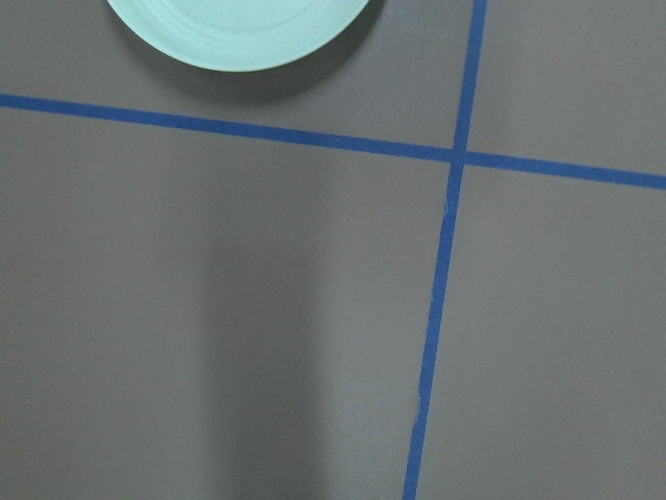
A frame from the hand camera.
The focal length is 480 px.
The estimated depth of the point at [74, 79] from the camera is 38cm.
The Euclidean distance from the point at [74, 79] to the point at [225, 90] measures 12cm.
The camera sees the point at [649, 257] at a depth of 36cm.
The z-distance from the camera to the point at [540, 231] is 37cm.
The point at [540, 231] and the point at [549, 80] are 11cm apart.
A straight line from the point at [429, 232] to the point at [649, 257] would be 17cm long.
